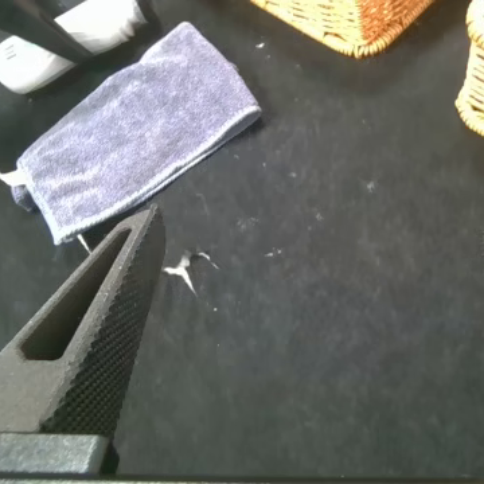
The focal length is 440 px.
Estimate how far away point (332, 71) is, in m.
0.316
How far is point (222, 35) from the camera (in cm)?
36.0
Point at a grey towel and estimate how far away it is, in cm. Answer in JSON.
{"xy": [172, 106], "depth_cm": 31.4}
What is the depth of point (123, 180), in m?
0.310
